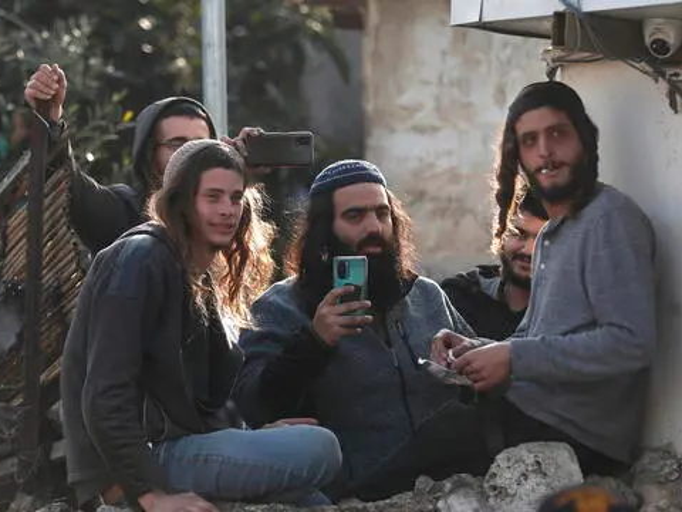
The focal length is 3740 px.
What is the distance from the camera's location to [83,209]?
1147cm

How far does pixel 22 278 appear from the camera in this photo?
11.2 meters

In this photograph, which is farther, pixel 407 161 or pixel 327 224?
pixel 407 161

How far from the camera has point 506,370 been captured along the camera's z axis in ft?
32.6

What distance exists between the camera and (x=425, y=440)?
1074 centimetres

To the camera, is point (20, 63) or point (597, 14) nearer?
point (597, 14)

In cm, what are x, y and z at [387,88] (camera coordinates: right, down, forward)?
(28, -101, 2272)

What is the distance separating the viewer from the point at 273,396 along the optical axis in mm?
10939

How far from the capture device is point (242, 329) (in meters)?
11.0

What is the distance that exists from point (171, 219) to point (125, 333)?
1.76 feet

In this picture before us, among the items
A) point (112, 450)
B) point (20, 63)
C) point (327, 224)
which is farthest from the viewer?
point (20, 63)

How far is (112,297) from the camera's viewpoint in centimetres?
962

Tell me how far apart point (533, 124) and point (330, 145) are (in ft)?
52.3

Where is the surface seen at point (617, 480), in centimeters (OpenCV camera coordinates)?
(77, 62, 1042)

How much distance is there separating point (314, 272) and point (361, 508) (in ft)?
3.68

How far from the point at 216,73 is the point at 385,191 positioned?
337cm

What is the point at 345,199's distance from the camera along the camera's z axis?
11235mm

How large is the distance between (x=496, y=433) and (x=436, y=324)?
98 cm

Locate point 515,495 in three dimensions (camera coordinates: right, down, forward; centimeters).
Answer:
(47, 65, 1018)

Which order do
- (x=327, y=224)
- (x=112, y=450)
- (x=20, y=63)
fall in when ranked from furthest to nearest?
(x=20, y=63) > (x=327, y=224) > (x=112, y=450)

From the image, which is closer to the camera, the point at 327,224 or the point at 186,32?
the point at 327,224

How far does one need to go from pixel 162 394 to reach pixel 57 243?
1508mm

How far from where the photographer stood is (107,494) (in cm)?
1014
